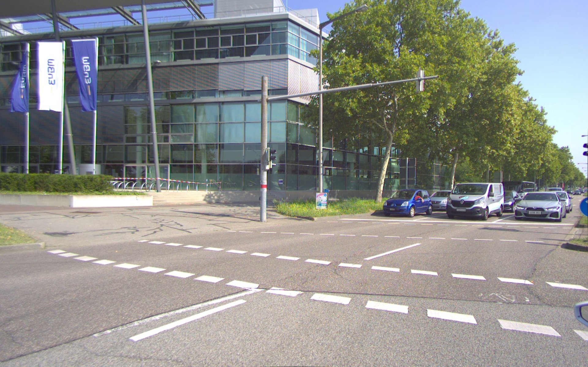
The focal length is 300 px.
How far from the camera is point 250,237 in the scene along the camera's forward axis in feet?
29.8

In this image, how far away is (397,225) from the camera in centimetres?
1207

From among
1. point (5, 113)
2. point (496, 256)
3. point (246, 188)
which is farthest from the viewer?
point (5, 113)

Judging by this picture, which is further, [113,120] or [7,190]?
[113,120]

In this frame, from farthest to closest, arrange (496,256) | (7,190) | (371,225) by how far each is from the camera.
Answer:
(7,190), (371,225), (496,256)

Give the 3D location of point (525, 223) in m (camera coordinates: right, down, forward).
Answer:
(9.81, 1.57, 12.92)

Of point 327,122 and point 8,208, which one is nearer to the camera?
point 8,208

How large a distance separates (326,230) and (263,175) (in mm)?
4138

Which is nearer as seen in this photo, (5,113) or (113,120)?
(113,120)

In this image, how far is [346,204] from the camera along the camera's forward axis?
1713 centimetres

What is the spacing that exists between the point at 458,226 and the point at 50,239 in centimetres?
1376

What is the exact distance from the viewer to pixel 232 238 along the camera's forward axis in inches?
353

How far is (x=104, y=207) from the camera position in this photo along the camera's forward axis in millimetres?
15587

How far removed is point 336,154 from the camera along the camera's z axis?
43108 mm

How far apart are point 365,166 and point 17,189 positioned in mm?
39816

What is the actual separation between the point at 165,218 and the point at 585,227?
1686 cm

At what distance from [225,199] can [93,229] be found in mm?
14321

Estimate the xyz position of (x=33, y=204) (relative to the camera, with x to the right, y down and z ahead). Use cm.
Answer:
(-1462, 99, 1676)

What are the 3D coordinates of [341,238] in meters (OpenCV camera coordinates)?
(1.36, 1.54, 9.15)

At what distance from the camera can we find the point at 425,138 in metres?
29.3

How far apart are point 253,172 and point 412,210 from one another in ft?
130

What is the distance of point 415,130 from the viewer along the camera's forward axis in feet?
104

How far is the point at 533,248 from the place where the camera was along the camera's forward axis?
7.57 metres
